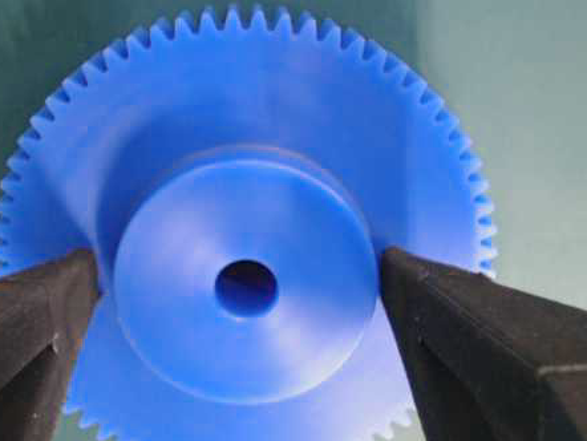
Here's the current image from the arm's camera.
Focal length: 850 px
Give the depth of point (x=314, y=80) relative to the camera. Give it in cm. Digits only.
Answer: 15.7
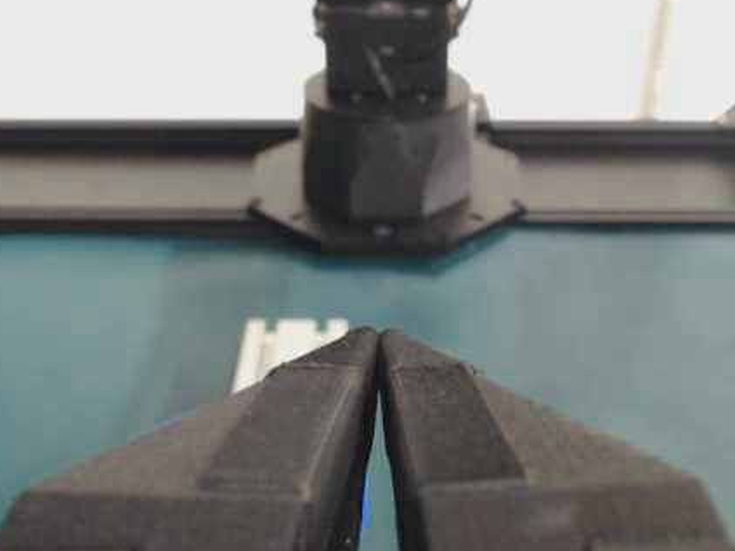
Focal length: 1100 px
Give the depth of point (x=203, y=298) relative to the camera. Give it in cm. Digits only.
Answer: 75.7
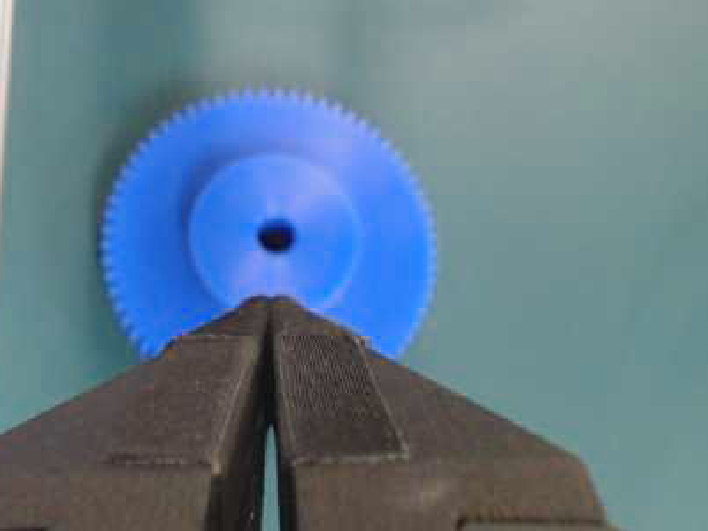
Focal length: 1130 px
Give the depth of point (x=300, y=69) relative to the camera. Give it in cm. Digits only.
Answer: 37.5
